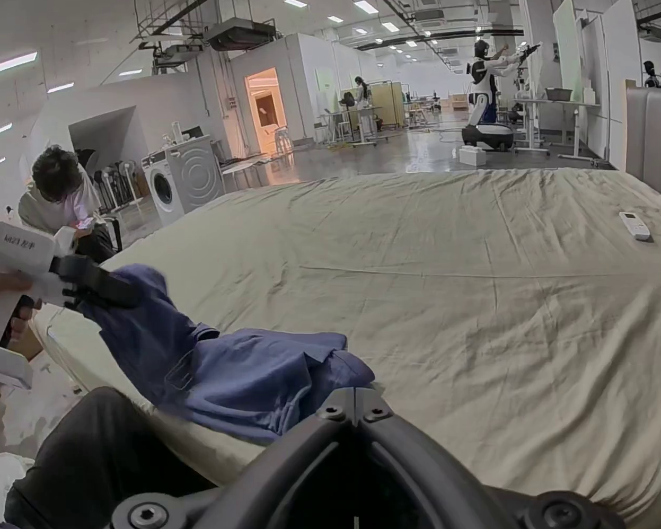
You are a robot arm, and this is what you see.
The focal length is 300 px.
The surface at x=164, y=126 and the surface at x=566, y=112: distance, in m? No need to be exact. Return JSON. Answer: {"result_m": 8.5}
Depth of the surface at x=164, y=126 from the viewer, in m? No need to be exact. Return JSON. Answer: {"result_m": 6.3}
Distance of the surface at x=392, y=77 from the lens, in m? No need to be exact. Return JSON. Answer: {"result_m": 6.4}
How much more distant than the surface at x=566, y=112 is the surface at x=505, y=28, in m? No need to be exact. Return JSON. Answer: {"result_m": 1.3}
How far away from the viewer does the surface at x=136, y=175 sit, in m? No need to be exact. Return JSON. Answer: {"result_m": 6.2}
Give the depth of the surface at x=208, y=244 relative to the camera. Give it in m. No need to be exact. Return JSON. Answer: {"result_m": 0.9}
